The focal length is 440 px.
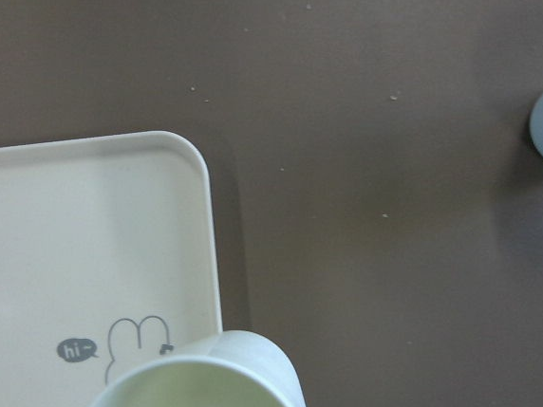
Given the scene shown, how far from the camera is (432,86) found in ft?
0.935

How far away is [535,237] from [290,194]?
155 mm

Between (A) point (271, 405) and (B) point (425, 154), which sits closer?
(A) point (271, 405)

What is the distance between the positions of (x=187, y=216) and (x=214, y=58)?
0.110m

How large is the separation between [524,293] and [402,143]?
0.392 feet

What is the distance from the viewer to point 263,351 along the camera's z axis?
23.1 centimetres

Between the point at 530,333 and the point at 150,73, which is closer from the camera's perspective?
the point at 530,333

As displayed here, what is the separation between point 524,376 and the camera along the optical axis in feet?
0.886

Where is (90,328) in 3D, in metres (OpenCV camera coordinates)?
(-0.123, 0.085, 0.299)

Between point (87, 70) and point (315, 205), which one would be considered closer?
point (315, 205)

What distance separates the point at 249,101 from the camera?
0.297 meters

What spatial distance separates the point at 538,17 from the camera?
0.280 m

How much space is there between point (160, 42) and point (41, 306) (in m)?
0.202

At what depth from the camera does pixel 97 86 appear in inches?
12.18

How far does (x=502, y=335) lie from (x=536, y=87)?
158 millimetres

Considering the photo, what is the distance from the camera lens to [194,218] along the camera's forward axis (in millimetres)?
295

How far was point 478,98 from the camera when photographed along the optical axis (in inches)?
11.09

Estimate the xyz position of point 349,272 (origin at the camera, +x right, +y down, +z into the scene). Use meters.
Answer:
(0.051, 0.045, 0.284)

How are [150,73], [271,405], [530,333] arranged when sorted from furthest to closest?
1. [150,73]
2. [530,333]
3. [271,405]

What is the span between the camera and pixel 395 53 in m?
0.289

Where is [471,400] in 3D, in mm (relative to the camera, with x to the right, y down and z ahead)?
(124, 122, 272)

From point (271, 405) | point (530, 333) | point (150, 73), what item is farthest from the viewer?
point (150, 73)

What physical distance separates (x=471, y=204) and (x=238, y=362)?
0.585 feet
